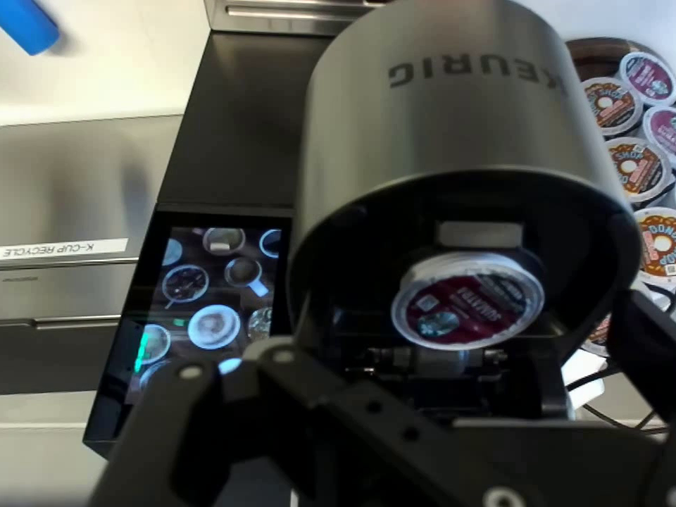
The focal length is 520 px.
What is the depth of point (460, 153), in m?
0.140
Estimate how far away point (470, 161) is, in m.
0.138
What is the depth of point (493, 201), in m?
0.149
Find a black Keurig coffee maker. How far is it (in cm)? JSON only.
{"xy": [453, 119], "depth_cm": 14.8}
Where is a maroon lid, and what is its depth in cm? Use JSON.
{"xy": [467, 302], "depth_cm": 17.3}
